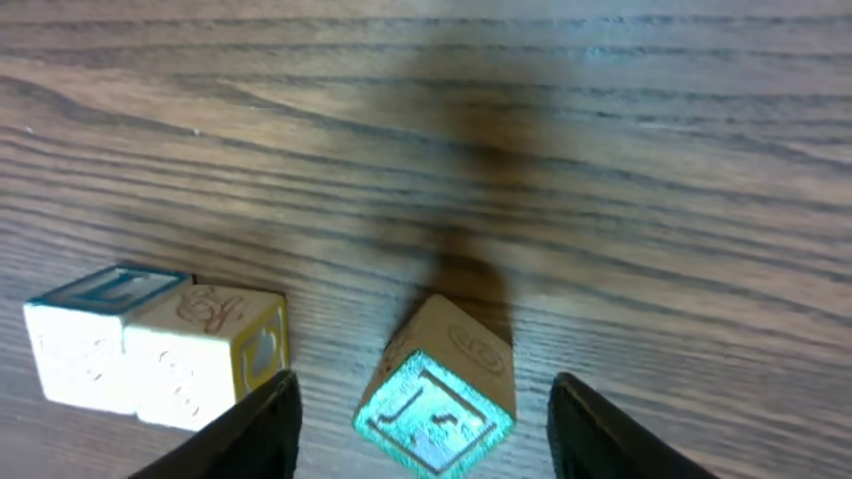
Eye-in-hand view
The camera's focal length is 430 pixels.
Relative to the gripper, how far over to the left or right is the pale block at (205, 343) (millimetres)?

Left 54 mm.

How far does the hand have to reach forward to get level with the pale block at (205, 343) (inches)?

0.5 in.

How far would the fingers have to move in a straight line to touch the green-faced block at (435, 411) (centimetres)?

0.8 cm.

